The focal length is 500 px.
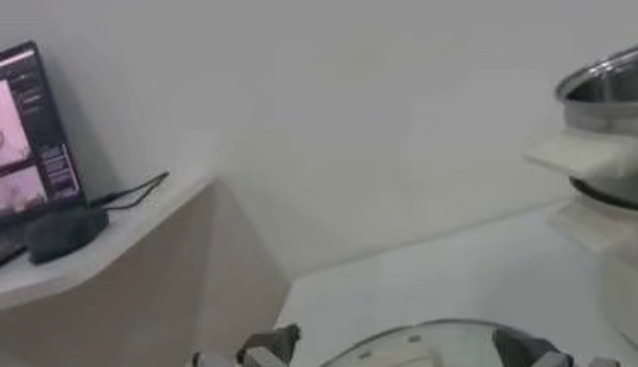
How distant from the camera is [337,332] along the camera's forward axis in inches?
23.32

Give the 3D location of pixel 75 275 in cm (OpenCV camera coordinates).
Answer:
(-23.0, 8.8, 49.8)

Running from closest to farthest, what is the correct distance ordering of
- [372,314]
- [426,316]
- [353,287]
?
[426,316], [372,314], [353,287]

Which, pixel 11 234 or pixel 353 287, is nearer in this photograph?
pixel 353 287

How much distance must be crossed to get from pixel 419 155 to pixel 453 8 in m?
0.207

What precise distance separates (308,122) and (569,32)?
38.3cm

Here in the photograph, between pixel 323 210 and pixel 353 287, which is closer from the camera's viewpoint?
pixel 353 287

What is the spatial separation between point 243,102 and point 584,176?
1.788 ft

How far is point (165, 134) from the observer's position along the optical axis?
2.623ft

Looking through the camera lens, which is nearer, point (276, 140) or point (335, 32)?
point (335, 32)

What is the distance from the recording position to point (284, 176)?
780mm

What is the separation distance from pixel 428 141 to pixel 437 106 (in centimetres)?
5.2

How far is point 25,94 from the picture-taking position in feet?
2.598

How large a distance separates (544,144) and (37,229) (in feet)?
1.730

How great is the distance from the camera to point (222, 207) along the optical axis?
813mm

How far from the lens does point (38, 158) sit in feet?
2.617

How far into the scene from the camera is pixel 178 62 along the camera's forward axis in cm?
76.7

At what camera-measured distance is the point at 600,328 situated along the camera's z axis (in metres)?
0.431

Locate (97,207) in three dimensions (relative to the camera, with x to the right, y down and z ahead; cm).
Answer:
(-33.1, 3.7, 79.4)

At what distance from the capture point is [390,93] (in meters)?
0.717

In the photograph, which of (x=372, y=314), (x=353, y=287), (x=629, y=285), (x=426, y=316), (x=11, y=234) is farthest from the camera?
(x=11, y=234)

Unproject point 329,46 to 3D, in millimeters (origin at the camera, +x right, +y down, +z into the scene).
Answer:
(17, -192, 717)

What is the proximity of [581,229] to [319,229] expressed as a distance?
47.6cm
